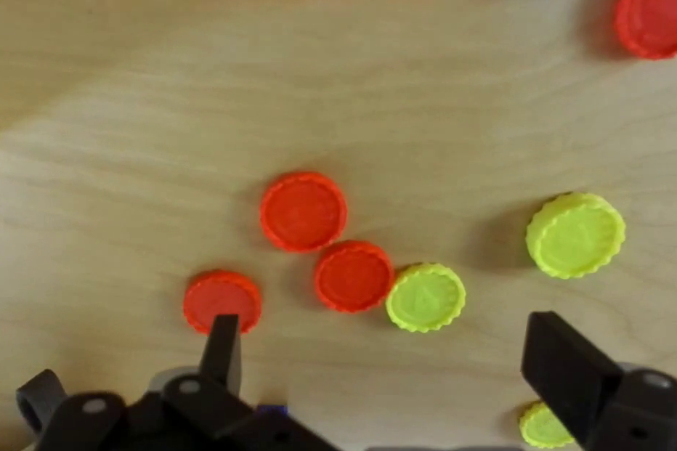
What depth does the camera see the red chip at pixel <354, 277> at? Roughly is fine. -> Roughly 21 cm.
Before the grasp: does the red chip at pixel <354, 277> fit within a 6.3 cm grip aperture? -> Yes.
What's the depth of the thicker-looking yellow chip at pixel <576, 237> in this frame? Roughly is fine. -> Roughly 20 cm.
